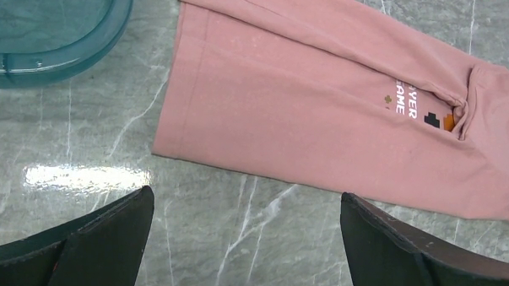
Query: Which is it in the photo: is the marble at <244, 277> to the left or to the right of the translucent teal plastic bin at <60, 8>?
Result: right
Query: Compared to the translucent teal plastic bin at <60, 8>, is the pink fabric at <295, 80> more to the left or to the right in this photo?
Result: right
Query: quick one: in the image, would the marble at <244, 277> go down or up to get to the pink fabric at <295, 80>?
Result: up
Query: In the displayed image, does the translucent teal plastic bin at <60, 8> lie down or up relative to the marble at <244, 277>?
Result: up
